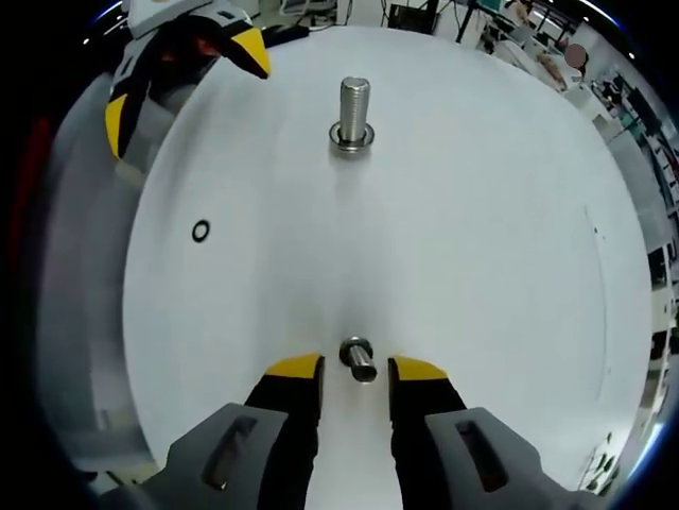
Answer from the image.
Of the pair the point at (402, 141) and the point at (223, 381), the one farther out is the point at (402, 141).
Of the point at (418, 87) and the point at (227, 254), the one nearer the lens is the point at (227, 254).
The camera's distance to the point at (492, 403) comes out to 124 mm.
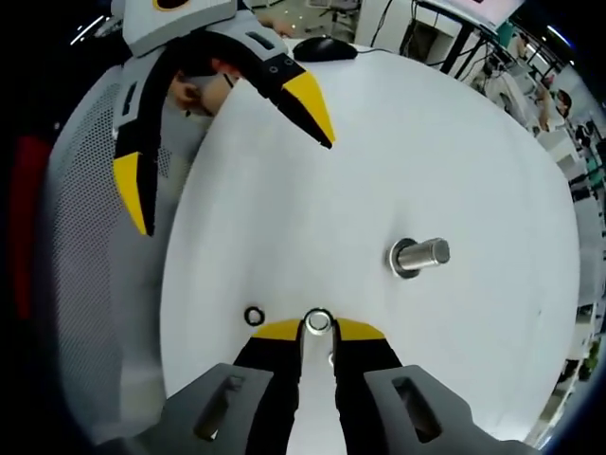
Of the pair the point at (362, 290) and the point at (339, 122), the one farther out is the point at (339, 122).
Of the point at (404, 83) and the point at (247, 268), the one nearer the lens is the point at (247, 268).
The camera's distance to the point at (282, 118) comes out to 210 mm.
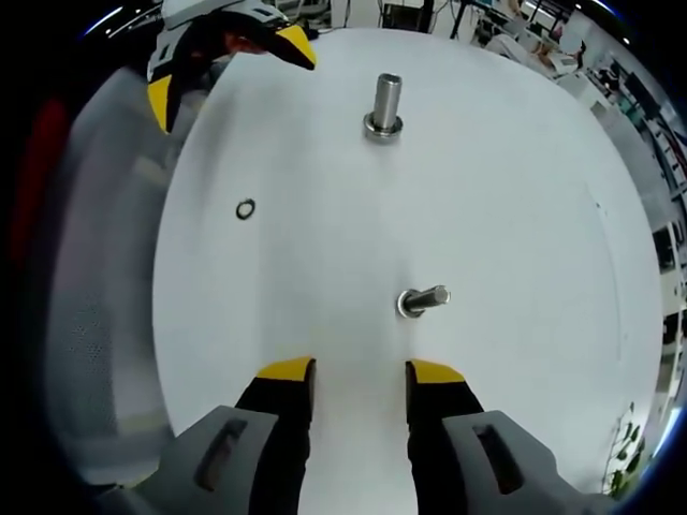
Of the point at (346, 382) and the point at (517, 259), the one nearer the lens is the point at (346, 382).
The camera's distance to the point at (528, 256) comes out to 163 mm.
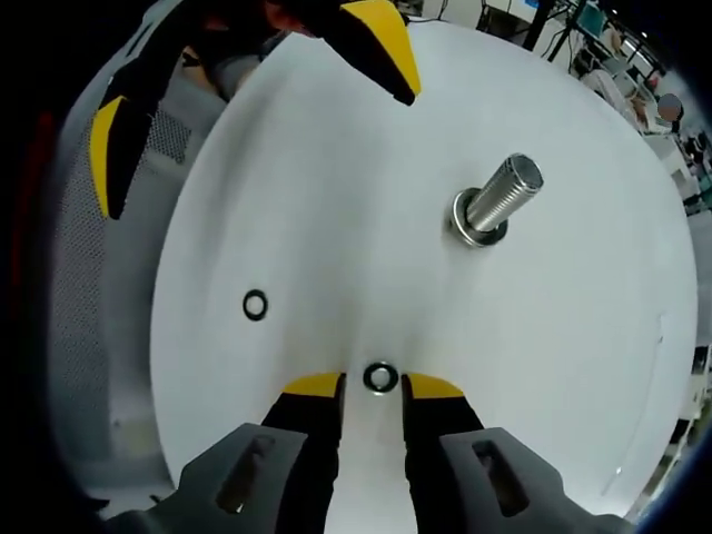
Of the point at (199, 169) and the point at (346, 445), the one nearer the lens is the point at (346, 445).
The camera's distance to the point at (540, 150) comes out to 148 mm.
